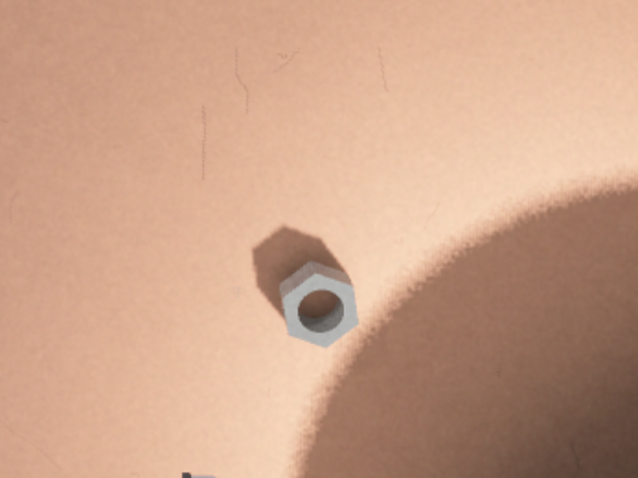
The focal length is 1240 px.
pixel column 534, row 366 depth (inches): 10
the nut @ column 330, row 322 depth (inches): 9
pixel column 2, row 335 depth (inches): 9
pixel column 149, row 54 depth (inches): 8
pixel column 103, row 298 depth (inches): 9
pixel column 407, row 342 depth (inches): 9
